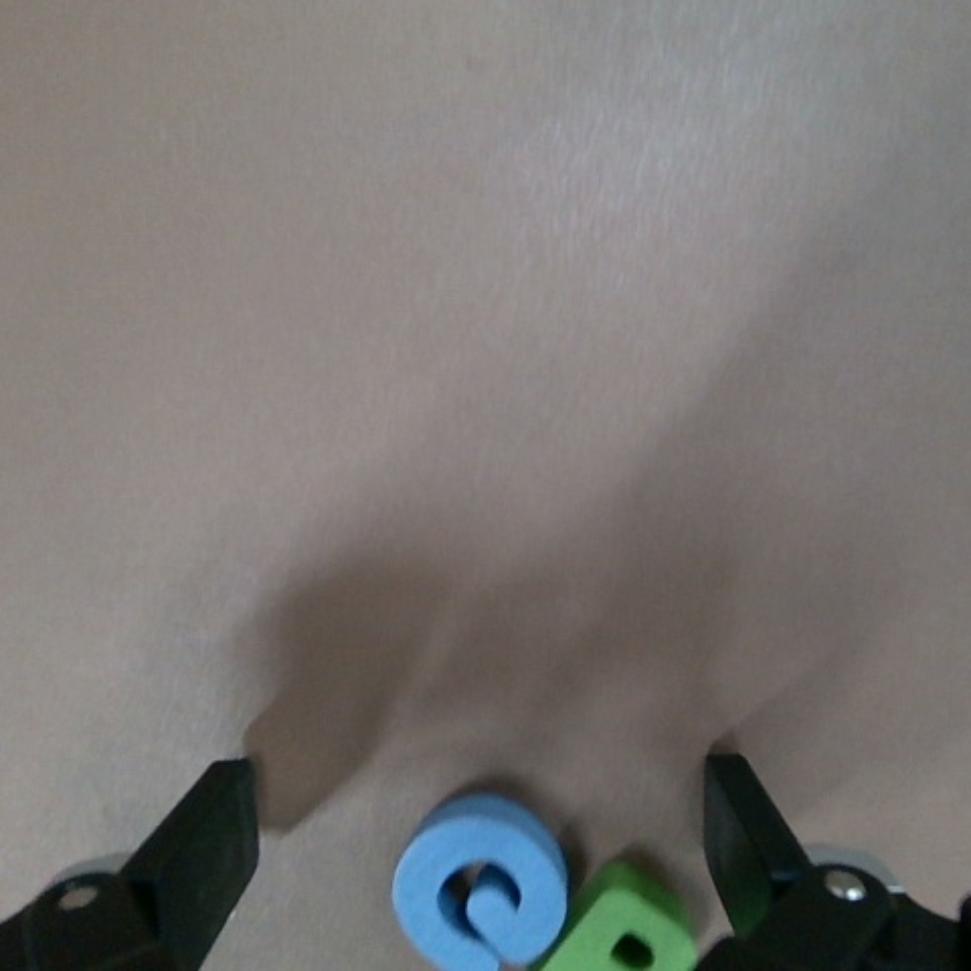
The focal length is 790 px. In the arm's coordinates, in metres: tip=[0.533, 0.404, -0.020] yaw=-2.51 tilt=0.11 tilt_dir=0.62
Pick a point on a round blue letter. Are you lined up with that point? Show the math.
Round blue letter: at (484, 891)
Where the gripper would land: (479, 773)
Offset right in the image ≈ 0.005 m
Offset up in the image ≈ -0.011 m
Image right, in the arm's axes = (cos(yaw), sin(yaw)) = (cos(-2.51), sin(-2.51)) = (-0.807, -0.590)
Image up, in the arm's axes = (-sin(yaw), cos(yaw)) = (0.590, -0.807)
Move = offset right × image right + offset up × image up = 0.005 × (-0.807, -0.590) + (-0.011) × (0.590, -0.807) = (-0.011, 0.006) m
Target = tip + move = (0.533, 0.404) + (-0.011, 0.006) = (0.522, 0.410) m
Distance to move = √((-0.011)² + 0.006²) = 0.013 m
Lined up (within 0.02 m)? 0.013 < 0.02, so yes
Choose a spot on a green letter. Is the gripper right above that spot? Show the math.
Green letter: at (622, 927)
Where the gripper would land: (479, 773)
Offset right in the image ≈ 0.030 m
Offset up in the image ≈ -0.020 m
Image right, in the arm's axes = (cos(yaw), sin(yaw)) = (cos(-2.51), sin(-2.51)) = (-0.807, -0.590)
Image up, in the arm's axes = (-sin(yaw), cos(yaw)) = (0.590, -0.807)
Move = offset right × image right + offset up × image up = 0.030 × (-0.807, -0.590) + (-0.020) × (0.590, -0.807) = (-0.036, -0.002) m
Target = tip + move = (0.533, 0.404) + (-0.036, -0.002) = (0.497, 0.402) m
Distance to move = √((-0.036)² + (-0.002)²) = 0.036 m
Lined up (within 0.02 m)? 0.036 ≥ 0.02, so no
